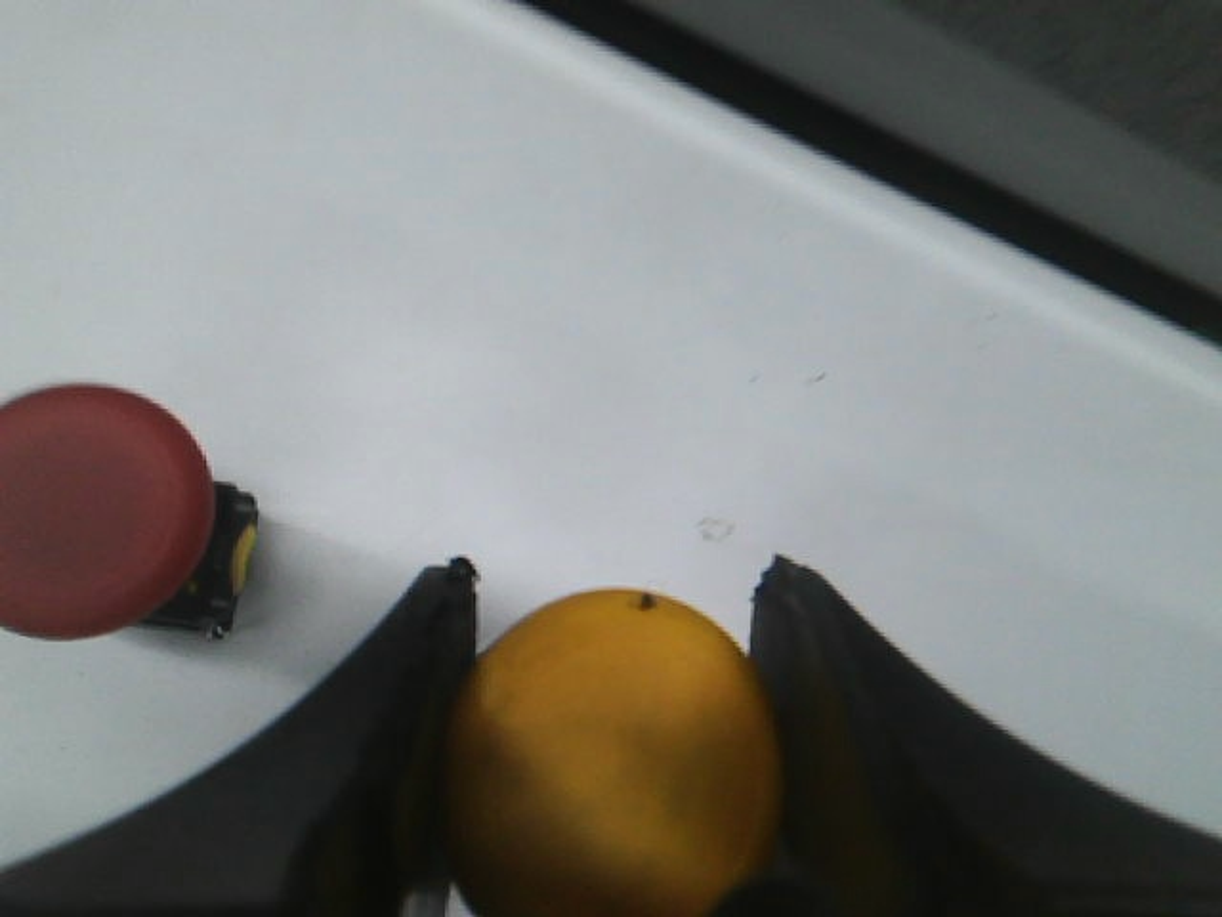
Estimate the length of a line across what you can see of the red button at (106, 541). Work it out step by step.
Real span ≈ 3.7 cm
Edges: (106, 388), (106, 631)
Span in pixels = 631 - 388 = 243 px
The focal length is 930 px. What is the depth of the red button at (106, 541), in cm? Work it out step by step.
Distance from the camera = focal length × real span / span in pixels = 930 × 3.7 / 243 = 14.2 cm
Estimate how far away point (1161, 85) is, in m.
0.217
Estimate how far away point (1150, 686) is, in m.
0.263
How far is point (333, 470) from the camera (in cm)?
22.3
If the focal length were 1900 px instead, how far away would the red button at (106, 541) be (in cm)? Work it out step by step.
Distance from the camera = focal length × real span / span in pixels = 1900 × 3.7 / 243 = 28.9 cm
